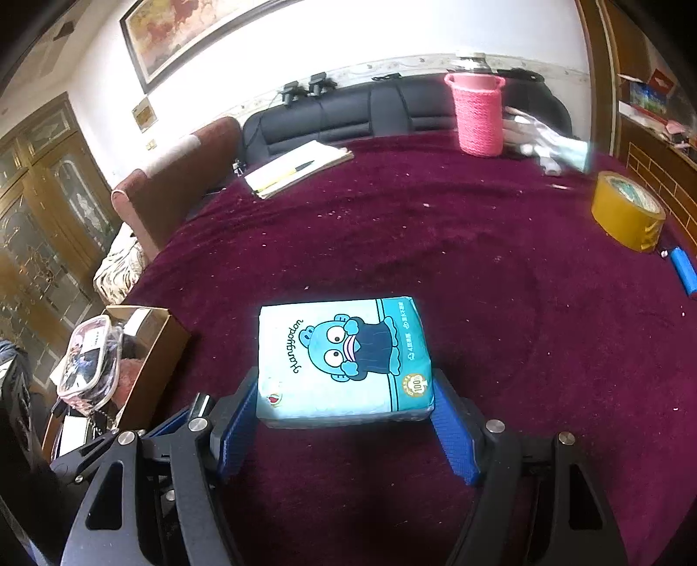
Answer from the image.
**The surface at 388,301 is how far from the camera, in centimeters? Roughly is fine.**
Maybe 13 centimeters.

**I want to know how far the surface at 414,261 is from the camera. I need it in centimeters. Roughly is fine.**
It's 24 centimeters away.

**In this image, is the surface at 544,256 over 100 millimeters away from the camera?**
yes

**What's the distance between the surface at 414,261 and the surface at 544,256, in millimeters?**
130 millimeters or so.

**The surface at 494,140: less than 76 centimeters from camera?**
yes

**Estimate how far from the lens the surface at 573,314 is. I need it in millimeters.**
153 millimeters.

